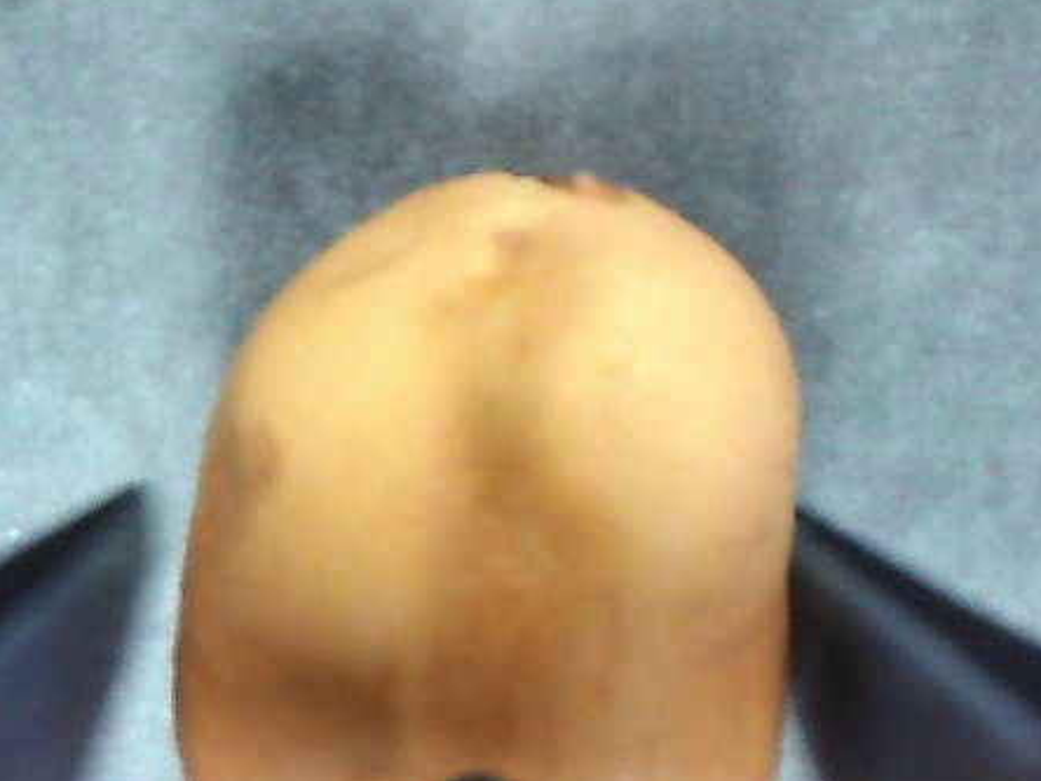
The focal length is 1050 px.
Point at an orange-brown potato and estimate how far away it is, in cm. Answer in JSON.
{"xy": [493, 496], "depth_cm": 8.7}
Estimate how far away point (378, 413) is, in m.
0.090
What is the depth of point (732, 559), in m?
0.091
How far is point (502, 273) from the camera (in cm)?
9.4
